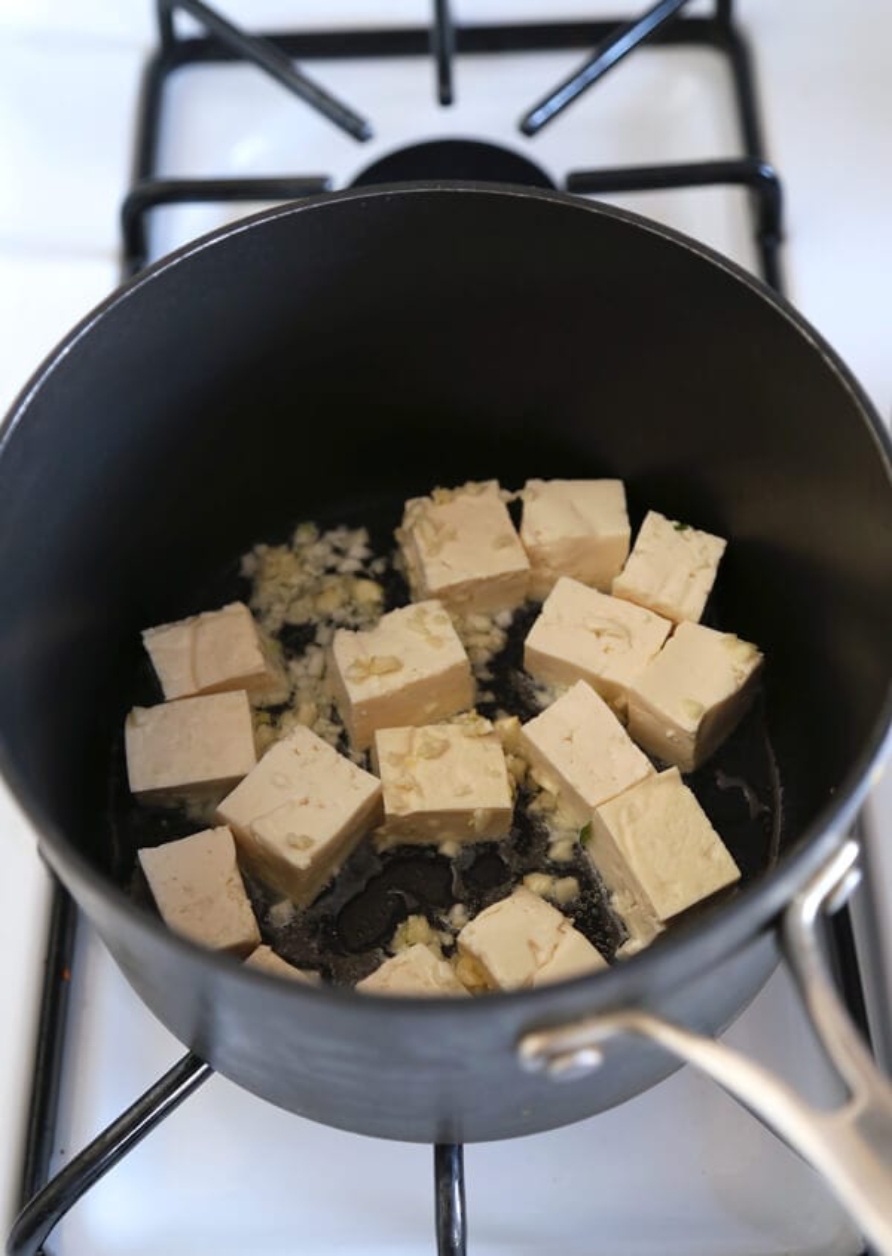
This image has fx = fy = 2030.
How far off is the cubed tofu located at (x=301, y=813) from the stove burner located at (x=455, y=164)? Use inches. No need to be exact.
=> ~9 in.
Can the hand, opened 3 in, get around the cubed tofu located at (x=301, y=813)?
=> Yes.
Farther one, the stove burner located at (x=455, y=164) or the cubed tofu located at (x=301, y=813)?
=> The stove burner.
